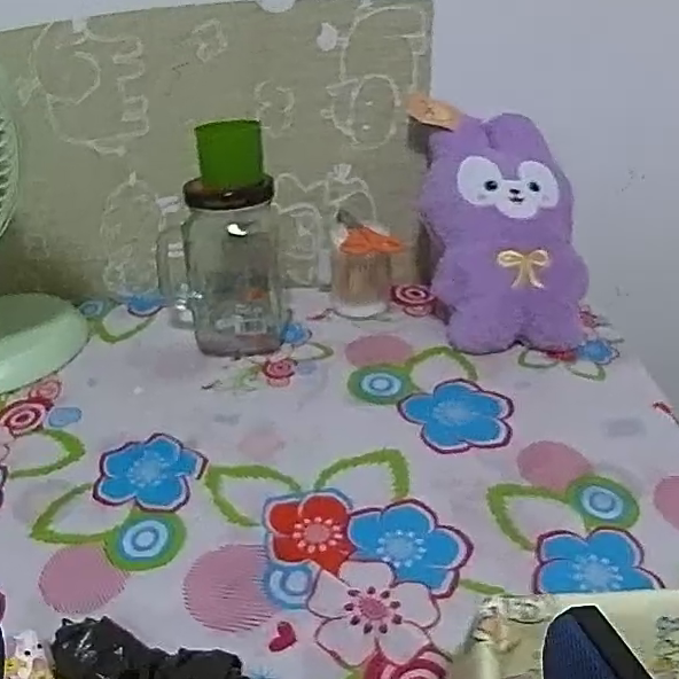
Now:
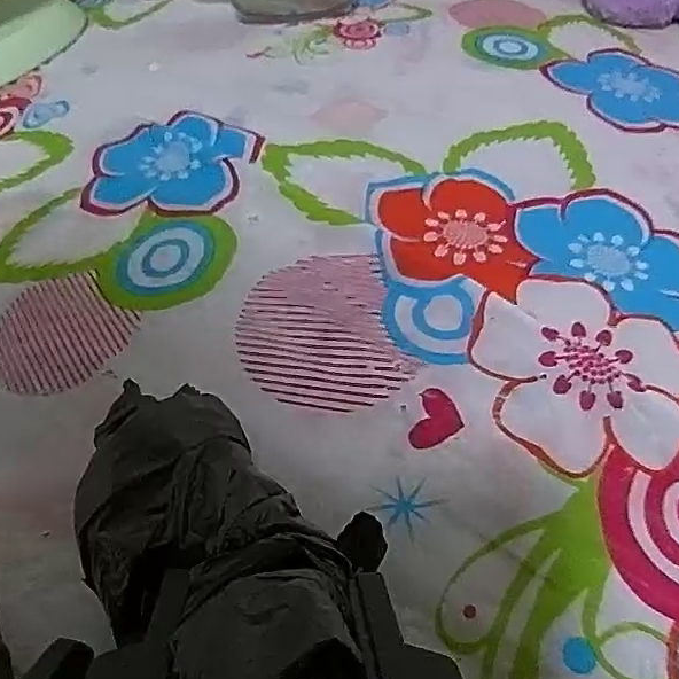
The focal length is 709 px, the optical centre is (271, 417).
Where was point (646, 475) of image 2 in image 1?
[393, 667]
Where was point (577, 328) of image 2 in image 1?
[370, 589]
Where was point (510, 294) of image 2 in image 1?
[335, 570]
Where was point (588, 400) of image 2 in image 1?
[368, 629]
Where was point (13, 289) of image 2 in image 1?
[52, 547]
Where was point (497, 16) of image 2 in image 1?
[378, 354]
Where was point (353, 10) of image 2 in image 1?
[279, 348]
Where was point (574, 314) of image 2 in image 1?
[370, 582]
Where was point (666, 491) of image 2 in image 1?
[403, 675]
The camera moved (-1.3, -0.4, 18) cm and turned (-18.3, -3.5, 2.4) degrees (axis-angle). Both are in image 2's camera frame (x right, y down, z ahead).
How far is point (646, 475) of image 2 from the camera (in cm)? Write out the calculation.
Match in image 1: (393, 667)
Lens distortion: too large to triangulate
Depth by eye ≈ 16.0 cm
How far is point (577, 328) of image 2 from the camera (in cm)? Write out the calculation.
Match in image 1: (370, 589)
Lens distortion: too large to triangulate
Depth by eye ≈ 19.2 cm
